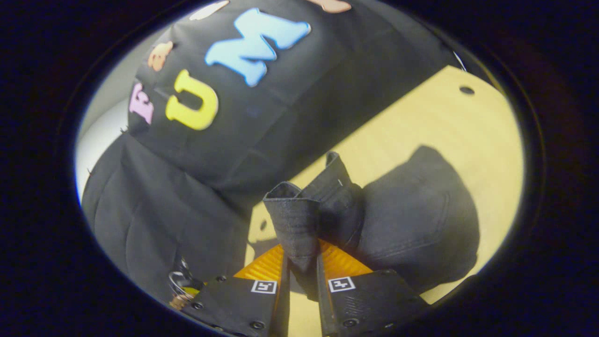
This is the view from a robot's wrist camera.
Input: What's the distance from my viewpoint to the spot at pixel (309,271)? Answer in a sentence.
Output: The depth of the spot at pixel (309,271) is 9.5 cm.
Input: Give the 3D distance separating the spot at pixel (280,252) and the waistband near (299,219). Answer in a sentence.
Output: The actual distance between the spot at pixel (280,252) and the waistband near (299,219) is close to 4.7 cm.
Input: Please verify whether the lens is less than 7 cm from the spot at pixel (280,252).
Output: nope
